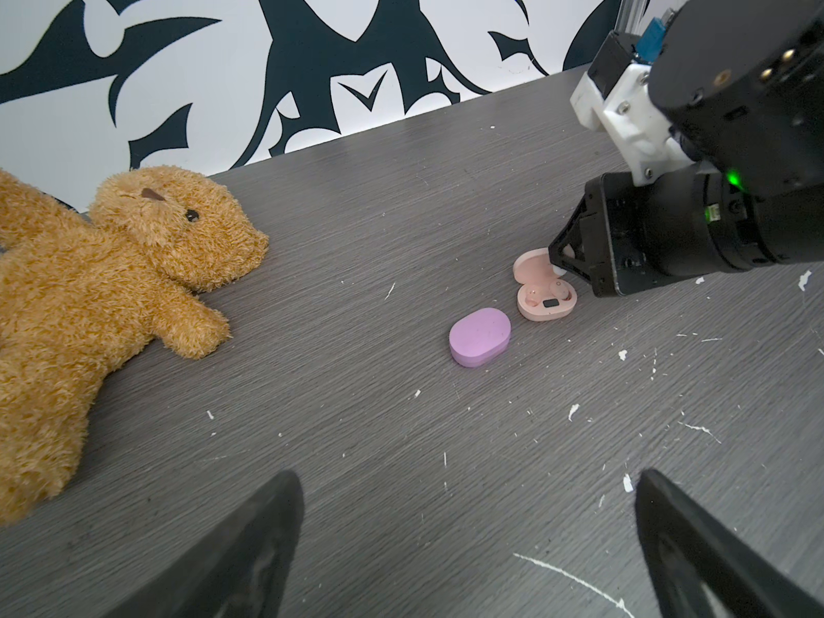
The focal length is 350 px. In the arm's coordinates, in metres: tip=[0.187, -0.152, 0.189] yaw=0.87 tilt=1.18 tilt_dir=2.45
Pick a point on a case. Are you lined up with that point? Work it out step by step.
Case: pixel (538, 310)
Going straight down, the gripper lands at: (469, 567)
Gap right in the image ≈ 0.070 m
Gap up in the image ≈ 0.186 m
Image right, in the arm's axes = (cos(yaw), sin(yaw)) = (cos(0.87), sin(0.87)) = (0.645, 0.764)
Image up, in the arm's axes = (-sin(yaw), cos(yaw)) = (-0.764, 0.645)
Move = gap right · image right + gap up · image up = 0.070 · (0.645, 0.764) + 0.186 · (-0.764, 0.645) = (-0.097, 0.173) m
New position = tip + move = (0.187, -0.152) + (-0.097, 0.173) = (0.090, 0.021) m
Distance to move = √((-0.097)² + 0.173²) = 0.198 m
Lined up (within 0.02 m)? 0.198 ≥ 0.02, so no
